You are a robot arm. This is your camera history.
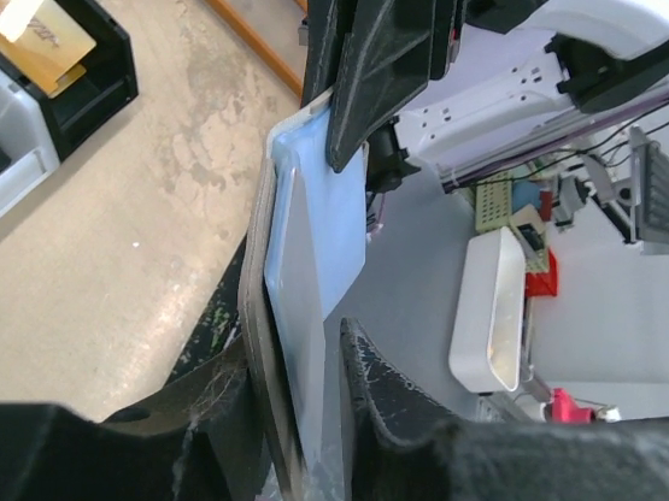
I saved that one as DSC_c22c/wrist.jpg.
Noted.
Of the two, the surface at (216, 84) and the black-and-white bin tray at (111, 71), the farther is the surface at (216, 84).
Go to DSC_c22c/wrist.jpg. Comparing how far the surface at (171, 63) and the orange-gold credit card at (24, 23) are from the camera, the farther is the surface at (171, 63).
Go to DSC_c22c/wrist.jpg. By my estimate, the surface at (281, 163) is 139 mm from the camera.
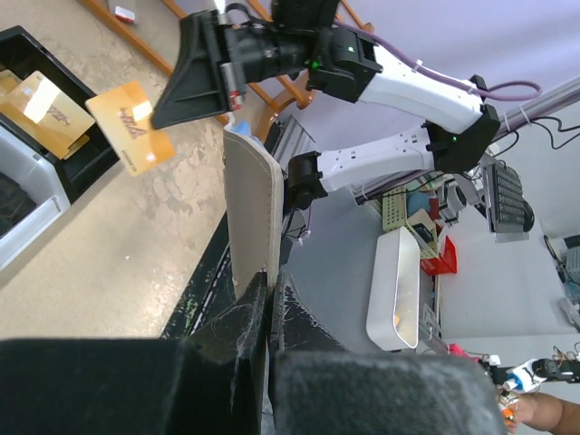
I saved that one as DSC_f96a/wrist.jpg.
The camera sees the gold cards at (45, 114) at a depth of 443 mm.
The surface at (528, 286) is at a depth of 2711 mm.
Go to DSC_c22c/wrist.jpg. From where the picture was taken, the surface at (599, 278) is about 3116 mm away.
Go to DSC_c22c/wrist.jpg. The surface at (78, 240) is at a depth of 423 mm.
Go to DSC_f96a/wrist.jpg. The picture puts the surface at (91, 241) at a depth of 463 mm.
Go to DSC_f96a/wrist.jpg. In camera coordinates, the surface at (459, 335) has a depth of 2858 mm.
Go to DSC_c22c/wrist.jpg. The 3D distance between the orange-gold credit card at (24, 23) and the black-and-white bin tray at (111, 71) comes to 75 mm.
